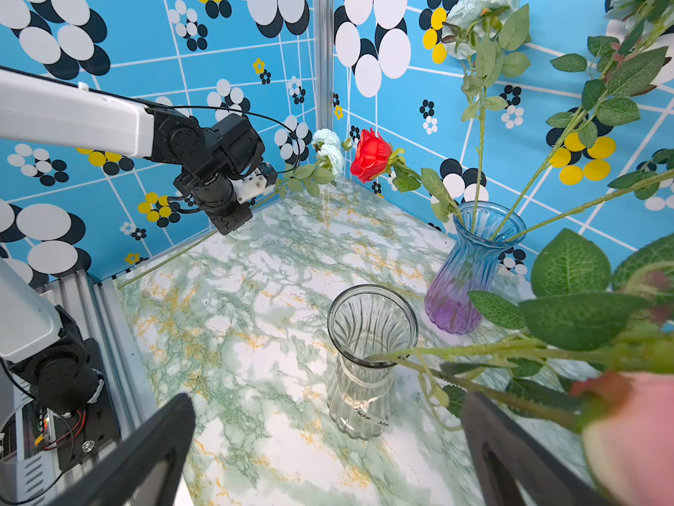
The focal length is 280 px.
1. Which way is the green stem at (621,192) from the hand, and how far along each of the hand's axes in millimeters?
307 right / 5 up / 223 forward
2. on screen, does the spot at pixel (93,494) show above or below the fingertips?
below
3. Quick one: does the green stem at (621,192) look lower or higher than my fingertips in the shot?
higher
